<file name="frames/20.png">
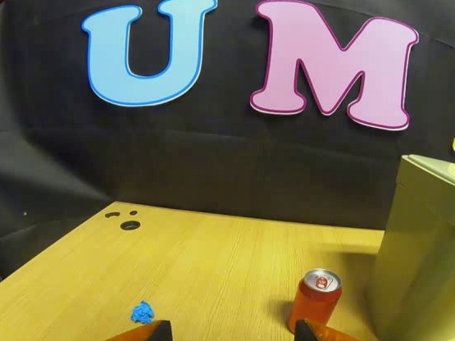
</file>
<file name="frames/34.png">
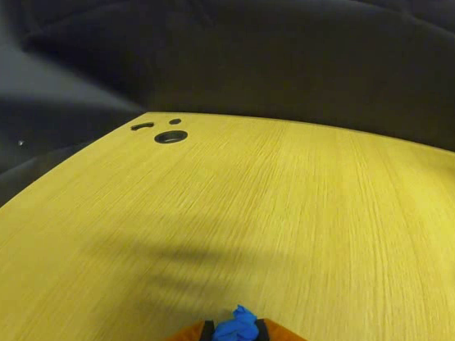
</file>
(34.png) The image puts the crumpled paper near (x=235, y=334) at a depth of 105 millimetres.
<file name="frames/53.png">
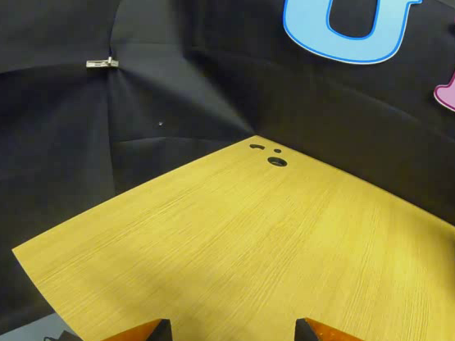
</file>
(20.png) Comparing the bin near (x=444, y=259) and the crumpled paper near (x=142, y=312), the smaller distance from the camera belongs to the bin.
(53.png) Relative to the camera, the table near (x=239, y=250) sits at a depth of 378 millimetres.
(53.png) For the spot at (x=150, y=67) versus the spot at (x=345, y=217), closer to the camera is the spot at (x=345, y=217).
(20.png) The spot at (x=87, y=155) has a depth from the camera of 675 millimetres.
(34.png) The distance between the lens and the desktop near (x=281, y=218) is 232 millimetres.
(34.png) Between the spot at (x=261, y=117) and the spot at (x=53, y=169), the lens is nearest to the spot at (x=53, y=169).
